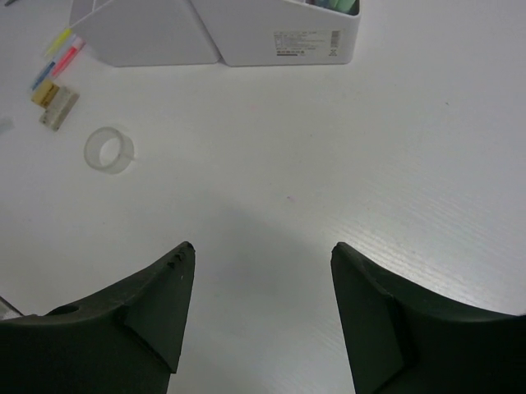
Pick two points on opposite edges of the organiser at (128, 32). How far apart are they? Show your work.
Physical size ~ 13.8 cm
Edge pixels: (76, 33), (207, 33)
Size in the image = 207 - 76 = 131 px
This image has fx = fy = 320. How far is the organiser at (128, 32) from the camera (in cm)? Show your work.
Depth = focal length * physical size / size in the image = 320 * 13.8 / 131 = 33.7 cm
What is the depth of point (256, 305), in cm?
31.8
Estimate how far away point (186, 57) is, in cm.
35.9
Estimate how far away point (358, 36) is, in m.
0.346
